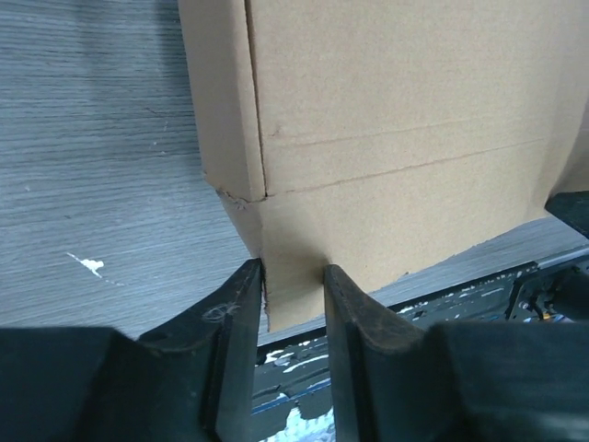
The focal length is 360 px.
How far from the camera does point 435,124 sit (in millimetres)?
163

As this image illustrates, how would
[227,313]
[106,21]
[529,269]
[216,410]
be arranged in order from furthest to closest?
[529,269]
[106,21]
[227,313]
[216,410]

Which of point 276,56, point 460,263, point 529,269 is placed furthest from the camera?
point 529,269

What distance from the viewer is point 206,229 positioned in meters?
0.228

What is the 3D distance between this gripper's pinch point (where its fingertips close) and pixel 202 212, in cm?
9.4

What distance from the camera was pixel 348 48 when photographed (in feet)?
0.419

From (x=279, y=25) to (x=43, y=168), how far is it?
0.455 ft

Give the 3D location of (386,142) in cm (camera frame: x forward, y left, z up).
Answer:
(15.0, -3.8, 3.4)

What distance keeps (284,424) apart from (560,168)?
316mm

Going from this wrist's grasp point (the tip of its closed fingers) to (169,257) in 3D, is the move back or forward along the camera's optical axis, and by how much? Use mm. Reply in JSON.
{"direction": "forward", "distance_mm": 75}

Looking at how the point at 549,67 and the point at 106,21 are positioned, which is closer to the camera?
the point at 106,21

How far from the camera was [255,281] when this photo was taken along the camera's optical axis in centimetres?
12.0

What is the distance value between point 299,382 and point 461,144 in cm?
25.4

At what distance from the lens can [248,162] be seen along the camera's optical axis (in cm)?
12.3

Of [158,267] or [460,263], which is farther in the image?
[460,263]

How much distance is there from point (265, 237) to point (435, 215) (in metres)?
0.098

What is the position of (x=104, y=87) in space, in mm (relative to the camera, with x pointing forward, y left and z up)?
(173, 92, 65)

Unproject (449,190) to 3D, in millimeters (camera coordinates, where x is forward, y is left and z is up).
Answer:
(184, -79, 17)

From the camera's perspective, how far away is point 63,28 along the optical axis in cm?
15.7

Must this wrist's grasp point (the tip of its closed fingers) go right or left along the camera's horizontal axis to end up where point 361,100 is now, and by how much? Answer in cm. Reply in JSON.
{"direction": "right", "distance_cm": 2.8}

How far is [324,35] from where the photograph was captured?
0.121 metres

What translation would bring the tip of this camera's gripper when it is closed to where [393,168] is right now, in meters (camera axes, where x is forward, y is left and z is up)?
(0.008, -0.045, 0.040)

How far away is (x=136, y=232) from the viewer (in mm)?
209

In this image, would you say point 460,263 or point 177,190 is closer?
point 177,190

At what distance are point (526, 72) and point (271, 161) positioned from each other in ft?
0.503

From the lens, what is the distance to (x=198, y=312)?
0.090 meters

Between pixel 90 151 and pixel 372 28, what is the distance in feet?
0.478
